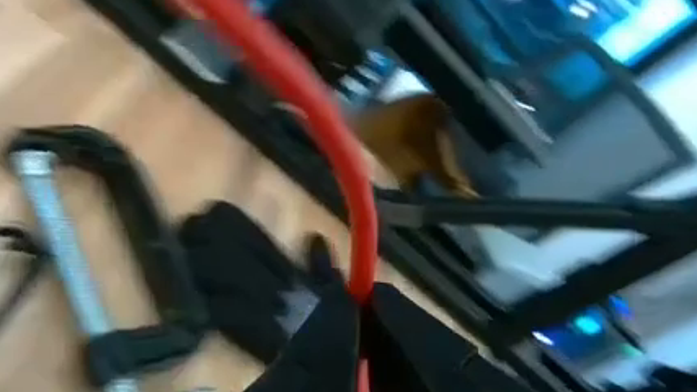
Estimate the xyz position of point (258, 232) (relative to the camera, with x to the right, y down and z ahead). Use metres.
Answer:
(-0.061, 0.025, 0.354)

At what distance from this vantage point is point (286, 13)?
1.313 feet

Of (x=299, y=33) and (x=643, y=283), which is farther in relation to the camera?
(x=643, y=283)

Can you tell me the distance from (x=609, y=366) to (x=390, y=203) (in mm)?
2606

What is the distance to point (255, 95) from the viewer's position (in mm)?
452

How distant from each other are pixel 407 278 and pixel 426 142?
2.684 feet

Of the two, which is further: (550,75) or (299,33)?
(550,75)

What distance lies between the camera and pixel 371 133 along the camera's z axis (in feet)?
4.284

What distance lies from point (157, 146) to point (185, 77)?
9.1 cm

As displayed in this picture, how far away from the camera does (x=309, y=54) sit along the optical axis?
1.357ft

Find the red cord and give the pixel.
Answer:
(293, 71)

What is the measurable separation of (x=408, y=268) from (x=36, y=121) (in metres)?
0.358

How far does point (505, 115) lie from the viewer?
0.844 m

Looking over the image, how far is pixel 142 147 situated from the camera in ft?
1.146

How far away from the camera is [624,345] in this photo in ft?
8.646

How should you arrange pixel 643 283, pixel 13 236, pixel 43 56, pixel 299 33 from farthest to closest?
1. pixel 643 283
2. pixel 299 33
3. pixel 43 56
4. pixel 13 236

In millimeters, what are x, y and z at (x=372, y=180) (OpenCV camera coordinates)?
(26, -17, 594)

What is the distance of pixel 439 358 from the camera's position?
0.070 m
